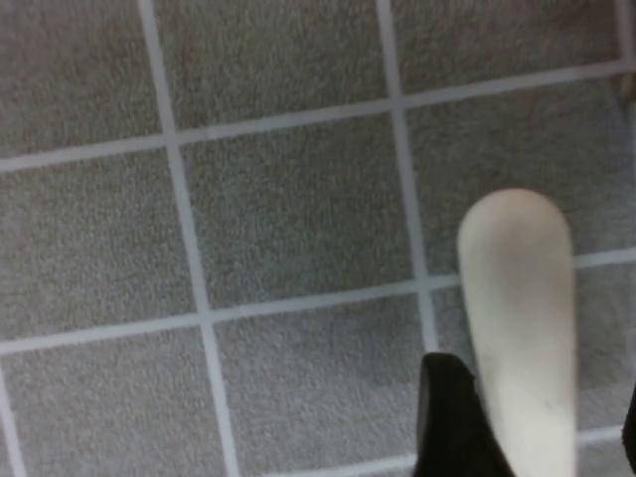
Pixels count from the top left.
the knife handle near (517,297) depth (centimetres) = 13.0
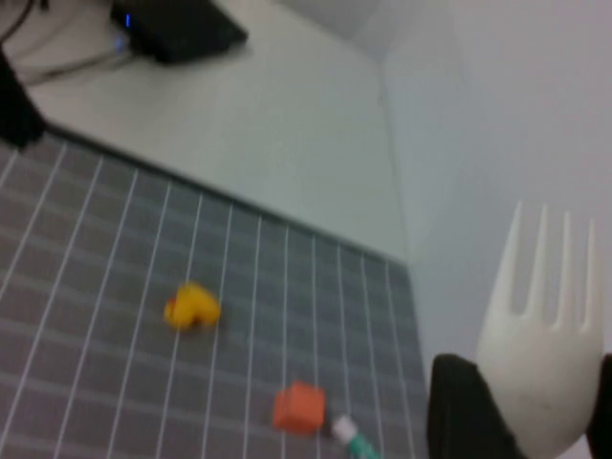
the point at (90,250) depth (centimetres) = 56.5
